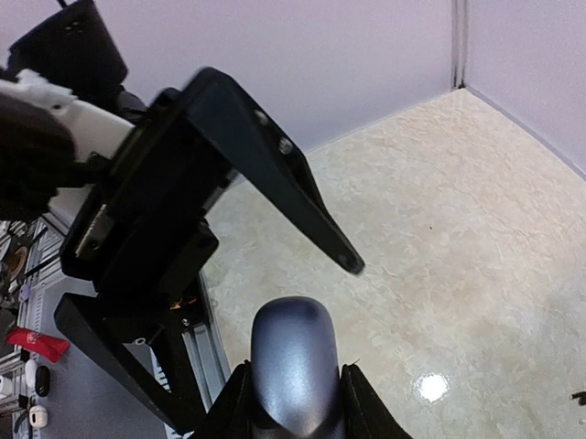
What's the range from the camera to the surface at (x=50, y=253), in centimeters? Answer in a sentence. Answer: In camera coordinates, the surface at (x=50, y=253) has a depth of 67.9 centimeters.
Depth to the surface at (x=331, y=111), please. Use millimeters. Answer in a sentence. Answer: Seen from the camera, the surface at (x=331, y=111) lies at a depth of 642 millimeters.
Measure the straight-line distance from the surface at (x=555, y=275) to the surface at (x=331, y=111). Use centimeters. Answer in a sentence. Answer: The actual distance between the surface at (x=555, y=275) and the surface at (x=331, y=111) is close to 53.0 centimeters.
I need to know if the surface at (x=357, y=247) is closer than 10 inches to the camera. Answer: no
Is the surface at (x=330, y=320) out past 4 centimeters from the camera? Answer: yes
